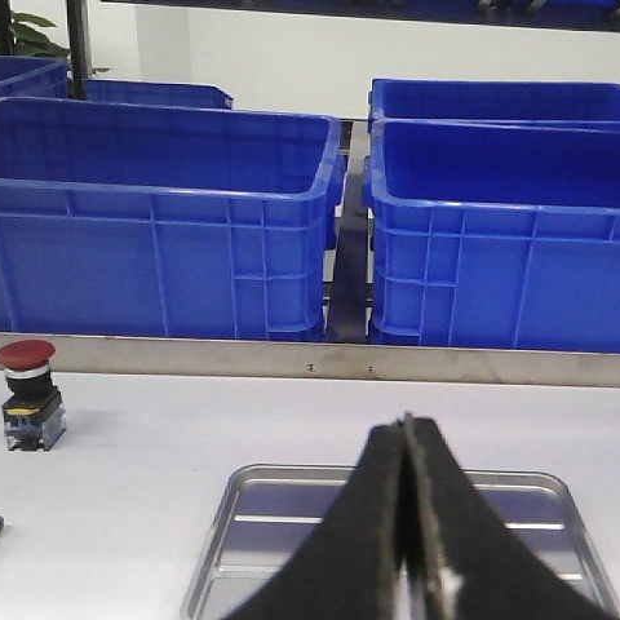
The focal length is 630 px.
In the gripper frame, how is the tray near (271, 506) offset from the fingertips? 8.6cm left / 21.2cm down / 25.2cm forward
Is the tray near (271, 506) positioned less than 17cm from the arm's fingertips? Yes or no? No
